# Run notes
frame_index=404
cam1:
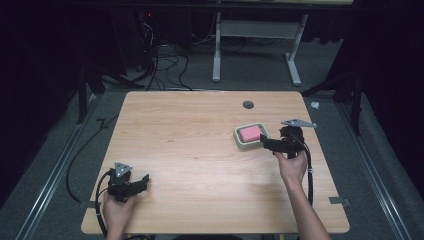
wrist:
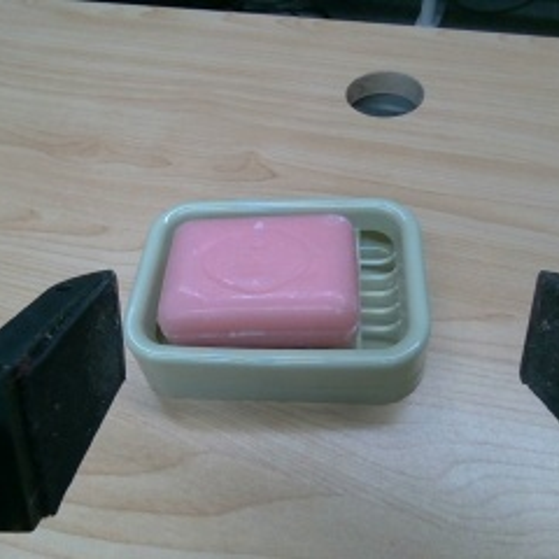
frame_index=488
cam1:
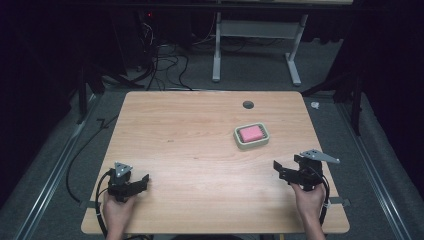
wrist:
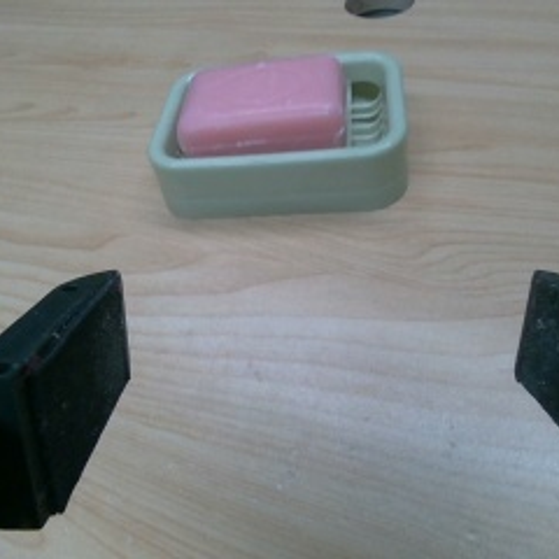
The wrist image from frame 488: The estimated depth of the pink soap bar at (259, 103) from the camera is 230 millimeters.
